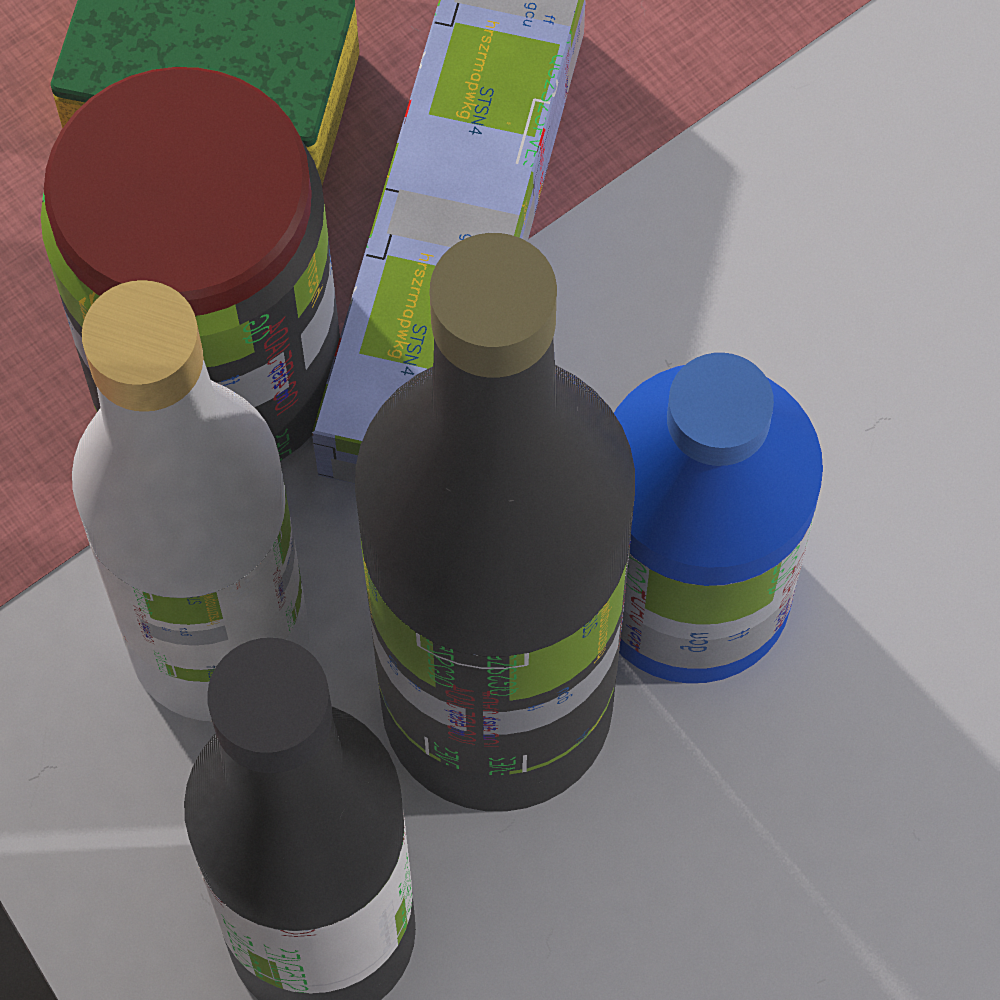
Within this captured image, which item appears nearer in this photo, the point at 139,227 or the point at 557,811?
the point at 139,227

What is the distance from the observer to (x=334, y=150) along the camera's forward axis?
41.84 inches

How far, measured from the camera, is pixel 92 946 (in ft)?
3.129

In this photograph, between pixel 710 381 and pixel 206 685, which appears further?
pixel 206 685

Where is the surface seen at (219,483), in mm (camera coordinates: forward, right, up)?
(837, -78, 5)

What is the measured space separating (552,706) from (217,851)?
0.400 feet

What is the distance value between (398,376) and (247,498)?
0.488 feet

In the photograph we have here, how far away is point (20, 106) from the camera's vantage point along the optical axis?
1070mm

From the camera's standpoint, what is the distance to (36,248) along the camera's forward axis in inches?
41.26

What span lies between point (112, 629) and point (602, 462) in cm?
26.1

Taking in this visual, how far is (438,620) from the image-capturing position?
815 mm

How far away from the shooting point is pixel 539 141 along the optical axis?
102.1cm

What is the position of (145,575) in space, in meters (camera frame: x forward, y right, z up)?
(0.863, -0.102, -0.022)

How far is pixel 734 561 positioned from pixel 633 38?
0.266 meters

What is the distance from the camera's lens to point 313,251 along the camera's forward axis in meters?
0.917

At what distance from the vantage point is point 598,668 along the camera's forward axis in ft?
2.906

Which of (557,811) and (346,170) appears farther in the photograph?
(346,170)
